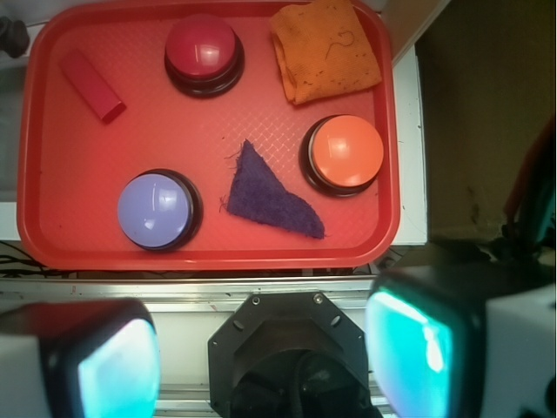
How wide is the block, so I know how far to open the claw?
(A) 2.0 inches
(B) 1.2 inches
(B) 1.2 inches
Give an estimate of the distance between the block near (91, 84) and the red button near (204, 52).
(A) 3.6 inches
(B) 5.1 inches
(B) 5.1 inches
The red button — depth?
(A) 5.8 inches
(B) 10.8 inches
(B) 10.8 inches
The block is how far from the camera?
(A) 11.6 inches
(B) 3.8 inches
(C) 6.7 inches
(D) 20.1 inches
(A) 11.6 inches
